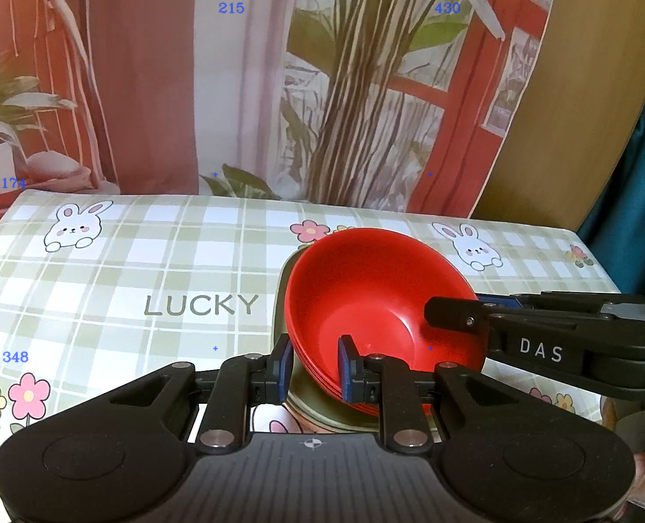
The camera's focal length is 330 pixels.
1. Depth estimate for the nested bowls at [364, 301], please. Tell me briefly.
Looks like 21.5 centimetres.
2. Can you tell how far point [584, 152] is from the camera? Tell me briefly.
Somewhere near 38.3 centimetres.
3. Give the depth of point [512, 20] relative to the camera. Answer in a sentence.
I'd say 23.4 centimetres.
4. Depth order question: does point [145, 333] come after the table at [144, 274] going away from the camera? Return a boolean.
False
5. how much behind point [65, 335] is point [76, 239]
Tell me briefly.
Something like 7.1 centimetres.
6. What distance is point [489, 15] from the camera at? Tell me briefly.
Maybe 23.4 centimetres.
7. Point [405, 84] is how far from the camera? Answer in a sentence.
It's 30.4 centimetres away.
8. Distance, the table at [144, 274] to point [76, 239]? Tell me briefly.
Approximately 10.0 centimetres.
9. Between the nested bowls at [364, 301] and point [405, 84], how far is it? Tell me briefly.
Around 24.0 centimetres.
